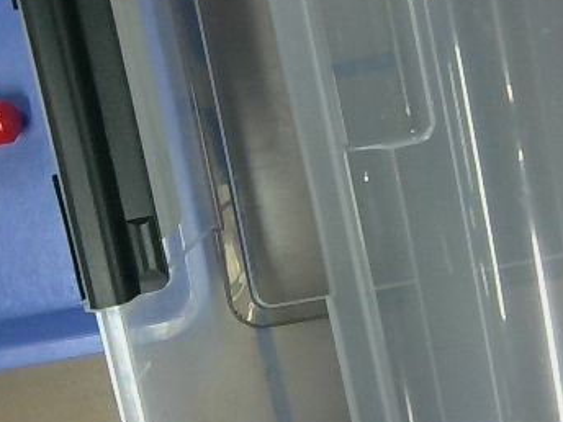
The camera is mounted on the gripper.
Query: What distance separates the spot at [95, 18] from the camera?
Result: 294 millimetres.
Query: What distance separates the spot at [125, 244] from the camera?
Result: 307 millimetres.
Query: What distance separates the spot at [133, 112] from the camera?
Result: 304 millimetres.
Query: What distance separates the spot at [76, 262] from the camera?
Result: 318 millimetres.
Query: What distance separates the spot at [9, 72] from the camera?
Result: 465 millimetres.
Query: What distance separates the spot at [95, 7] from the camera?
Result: 294 millimetres.
